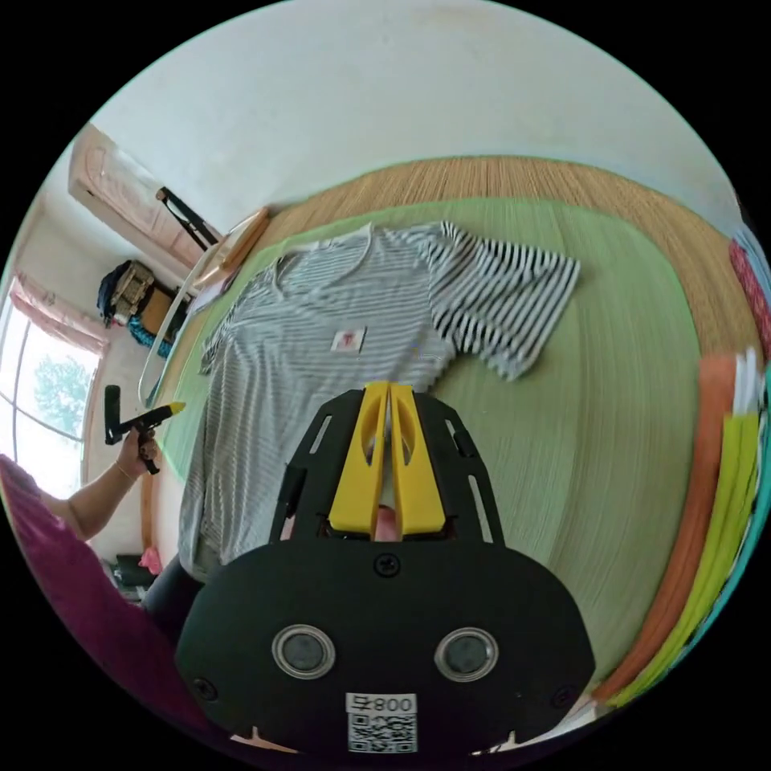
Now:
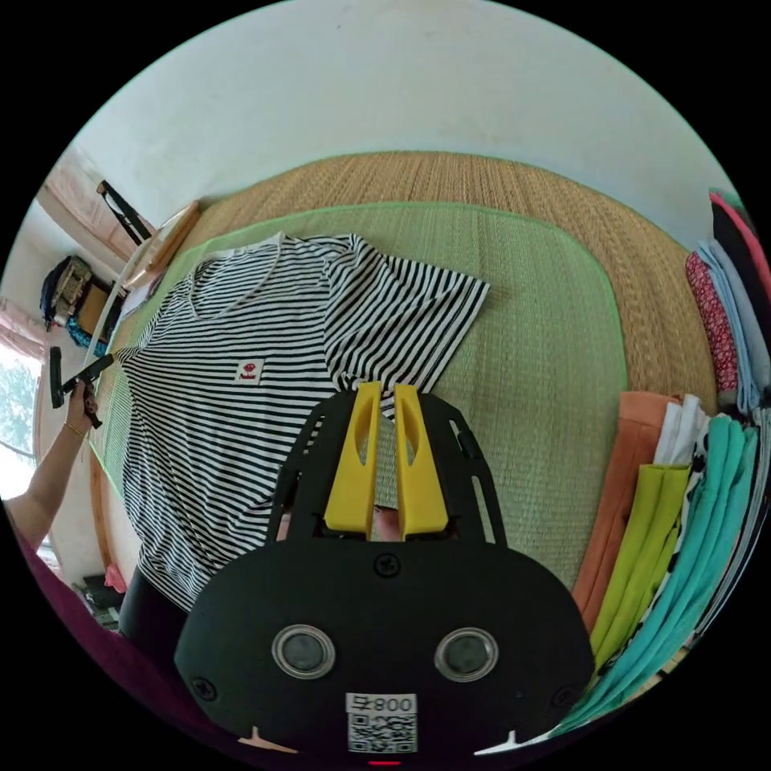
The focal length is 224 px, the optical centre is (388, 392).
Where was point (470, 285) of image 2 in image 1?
[563, 263]
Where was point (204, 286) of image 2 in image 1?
[289, 274]
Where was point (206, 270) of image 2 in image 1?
[289, 261]
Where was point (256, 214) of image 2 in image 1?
[336, 213]
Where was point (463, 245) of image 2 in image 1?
[547, 232]
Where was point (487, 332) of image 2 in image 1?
[583, 304]
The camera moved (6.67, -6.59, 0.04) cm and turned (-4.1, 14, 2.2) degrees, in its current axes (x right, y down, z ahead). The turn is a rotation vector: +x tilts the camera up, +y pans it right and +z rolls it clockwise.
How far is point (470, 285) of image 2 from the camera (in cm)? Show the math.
Same point in image 1: (563, 263)
Lens distortion: too large to triangulate
Depth by eye ≈ 26.3 cm
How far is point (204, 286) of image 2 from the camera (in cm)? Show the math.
Same point in image 1: (289, 274)
Lens distortion: too large to triangulate
Depth by eye ≈ 39.7 cm
